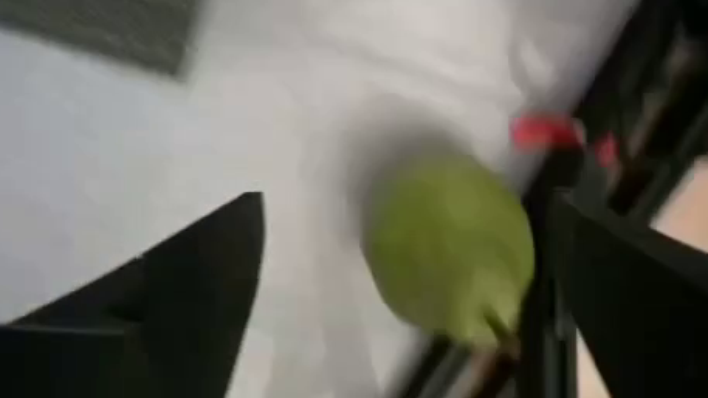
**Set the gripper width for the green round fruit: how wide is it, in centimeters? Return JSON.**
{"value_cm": 7}

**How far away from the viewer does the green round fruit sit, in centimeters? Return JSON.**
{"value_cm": 20}

